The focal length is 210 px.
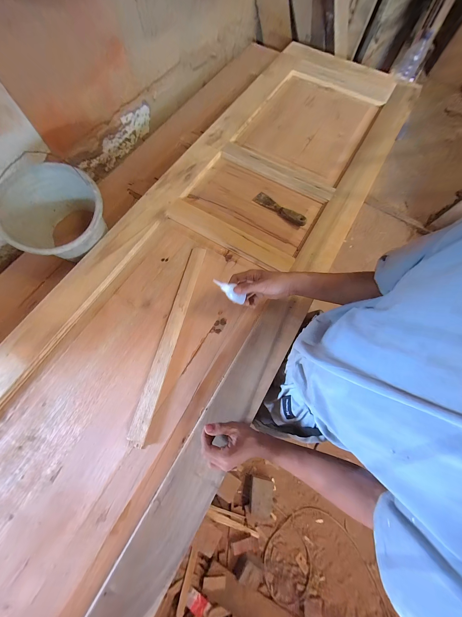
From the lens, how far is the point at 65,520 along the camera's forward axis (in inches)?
15.67

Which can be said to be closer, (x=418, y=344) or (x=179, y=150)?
(x=418, y=344)

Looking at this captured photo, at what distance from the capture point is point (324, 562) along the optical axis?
1142mm

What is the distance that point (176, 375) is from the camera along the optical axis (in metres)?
0.481

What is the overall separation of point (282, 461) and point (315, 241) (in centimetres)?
55.6

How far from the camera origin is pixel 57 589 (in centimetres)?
36.7

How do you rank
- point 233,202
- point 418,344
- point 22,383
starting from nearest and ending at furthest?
point 418,344, point 22,383, point 233,202

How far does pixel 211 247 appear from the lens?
602 mm

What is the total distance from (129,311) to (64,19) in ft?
3.124

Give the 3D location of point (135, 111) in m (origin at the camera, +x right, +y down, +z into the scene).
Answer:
(-0.411, -0.850, 0.900)

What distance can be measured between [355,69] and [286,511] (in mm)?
2224

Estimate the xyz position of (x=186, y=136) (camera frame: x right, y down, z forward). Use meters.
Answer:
(-0.176, -0.675, 0.820)

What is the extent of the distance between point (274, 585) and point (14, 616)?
1.324 metres

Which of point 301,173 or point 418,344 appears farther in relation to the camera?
point 301,173

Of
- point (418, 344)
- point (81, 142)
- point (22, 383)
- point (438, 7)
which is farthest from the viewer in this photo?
point (438, 7)

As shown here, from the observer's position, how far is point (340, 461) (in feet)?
1.277

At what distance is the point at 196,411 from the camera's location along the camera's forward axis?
0.473 meters

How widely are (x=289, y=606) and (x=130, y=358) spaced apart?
1.594 m

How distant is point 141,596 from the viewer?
0.359 m

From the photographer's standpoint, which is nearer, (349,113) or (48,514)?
(48,514)

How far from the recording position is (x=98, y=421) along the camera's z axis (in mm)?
452

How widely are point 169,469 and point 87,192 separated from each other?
76.0 centimetres

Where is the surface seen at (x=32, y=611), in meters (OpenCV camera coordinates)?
(-0.338, 0.516, 0.356)
